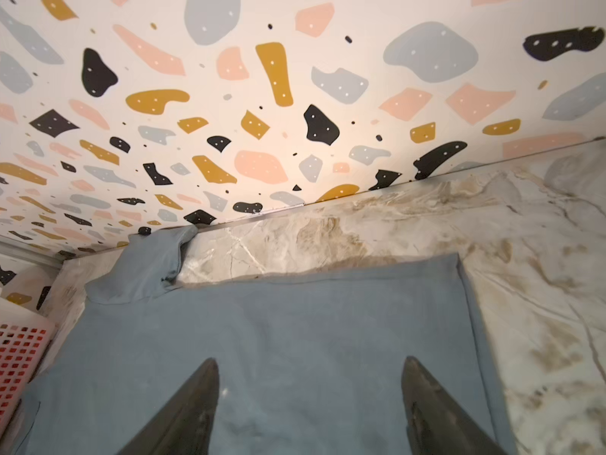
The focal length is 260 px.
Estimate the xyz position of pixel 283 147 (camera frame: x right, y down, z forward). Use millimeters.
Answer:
(-20, -78, 265)

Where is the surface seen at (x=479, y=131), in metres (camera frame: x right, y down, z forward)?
(0.152, -0.077, 0.214)

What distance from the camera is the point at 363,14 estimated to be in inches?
6.25

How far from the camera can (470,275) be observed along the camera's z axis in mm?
192

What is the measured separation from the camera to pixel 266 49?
18.6cm

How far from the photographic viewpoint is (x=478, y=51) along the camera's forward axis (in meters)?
0.165

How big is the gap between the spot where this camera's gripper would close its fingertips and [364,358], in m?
0.130

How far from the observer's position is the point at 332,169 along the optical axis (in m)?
0.281

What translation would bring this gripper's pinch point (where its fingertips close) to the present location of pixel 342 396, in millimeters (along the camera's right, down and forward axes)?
(29, 76, 108)

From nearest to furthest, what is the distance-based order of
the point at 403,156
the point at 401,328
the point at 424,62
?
the point at 424,62, the point at 401,328, the point at 403,156

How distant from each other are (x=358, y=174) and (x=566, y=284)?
0.185m

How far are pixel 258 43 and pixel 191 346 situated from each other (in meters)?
0.301

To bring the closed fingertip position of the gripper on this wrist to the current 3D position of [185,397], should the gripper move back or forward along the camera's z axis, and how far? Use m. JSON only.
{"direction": "back", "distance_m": 0.020}

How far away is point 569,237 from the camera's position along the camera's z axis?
171mm

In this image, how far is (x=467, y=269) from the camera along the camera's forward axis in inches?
7.65

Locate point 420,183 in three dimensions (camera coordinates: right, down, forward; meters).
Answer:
(0.118, -0.041, 0.251)

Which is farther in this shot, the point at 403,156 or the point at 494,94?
the point at 403,156

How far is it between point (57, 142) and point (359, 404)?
16.18 inches

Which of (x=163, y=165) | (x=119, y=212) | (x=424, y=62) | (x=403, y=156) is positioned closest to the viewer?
(x=424, y=62)

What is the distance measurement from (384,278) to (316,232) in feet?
0.300

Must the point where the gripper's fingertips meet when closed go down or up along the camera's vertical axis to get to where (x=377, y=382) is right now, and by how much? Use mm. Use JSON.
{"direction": "down", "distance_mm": 61}

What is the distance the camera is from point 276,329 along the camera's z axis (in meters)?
0.259

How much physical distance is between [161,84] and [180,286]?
0.816 feet

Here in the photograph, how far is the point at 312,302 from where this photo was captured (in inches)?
9.89

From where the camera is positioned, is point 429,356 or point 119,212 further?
point 119,212

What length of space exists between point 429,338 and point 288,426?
13.4 centimetres
